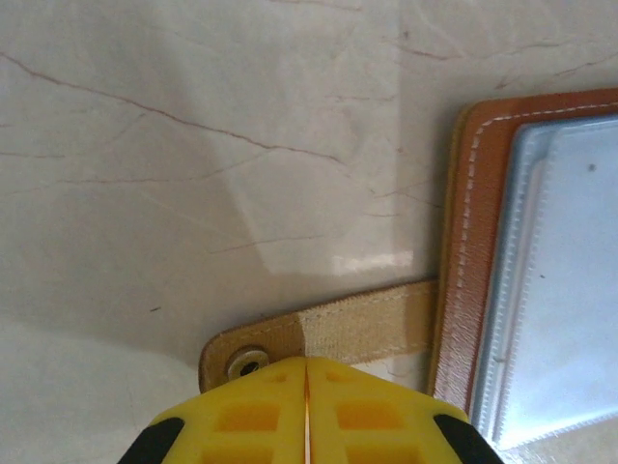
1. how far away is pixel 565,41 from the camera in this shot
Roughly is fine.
0.08 m
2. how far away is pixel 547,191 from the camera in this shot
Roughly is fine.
0.08 m
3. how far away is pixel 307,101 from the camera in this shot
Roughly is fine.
0.07 m
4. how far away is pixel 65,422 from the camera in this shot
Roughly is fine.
0.08 m
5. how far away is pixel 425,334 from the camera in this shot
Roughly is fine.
0.10 m
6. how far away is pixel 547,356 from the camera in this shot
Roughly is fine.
0.10 m
